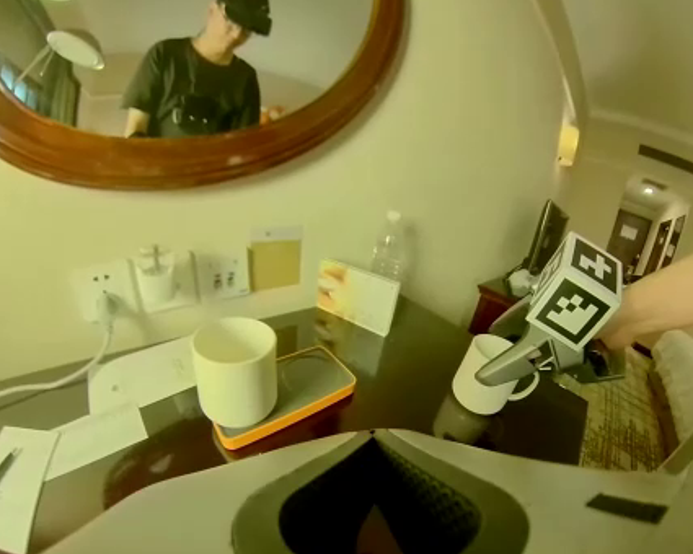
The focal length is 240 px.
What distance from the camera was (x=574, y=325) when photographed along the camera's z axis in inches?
6.64

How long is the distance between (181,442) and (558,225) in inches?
73.95

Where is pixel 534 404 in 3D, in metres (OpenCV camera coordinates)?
(0.308, 0.205, 0.306)

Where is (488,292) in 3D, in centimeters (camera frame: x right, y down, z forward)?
(68.5, 6.4, 108.3)

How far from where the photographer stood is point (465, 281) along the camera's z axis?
103.0cm

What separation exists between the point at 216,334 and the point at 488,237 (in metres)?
1.154

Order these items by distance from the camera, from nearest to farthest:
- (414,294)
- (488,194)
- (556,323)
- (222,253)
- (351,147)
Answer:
(556,323) < (222,253) < (351,147) < (414,294) < (488,194)

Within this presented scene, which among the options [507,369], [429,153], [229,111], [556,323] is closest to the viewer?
[556,323]

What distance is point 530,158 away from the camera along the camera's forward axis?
112.0cm

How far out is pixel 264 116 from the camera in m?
0.351

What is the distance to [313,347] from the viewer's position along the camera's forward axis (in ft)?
1.227

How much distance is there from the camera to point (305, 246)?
1.626 feet

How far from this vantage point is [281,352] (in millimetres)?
384

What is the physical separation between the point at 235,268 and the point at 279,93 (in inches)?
11.71

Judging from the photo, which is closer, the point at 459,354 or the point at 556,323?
the point at 556,323

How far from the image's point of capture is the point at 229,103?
1.033 feet

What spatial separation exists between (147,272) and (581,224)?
3.381 metres

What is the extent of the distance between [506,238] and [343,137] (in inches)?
45.93

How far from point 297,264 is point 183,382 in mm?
295

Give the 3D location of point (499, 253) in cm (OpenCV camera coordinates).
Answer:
(83.5, -14.7, 121.5)

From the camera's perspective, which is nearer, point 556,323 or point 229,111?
point 556,323

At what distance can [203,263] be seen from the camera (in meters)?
0.381

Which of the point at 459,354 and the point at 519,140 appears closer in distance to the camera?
the point at 459,354
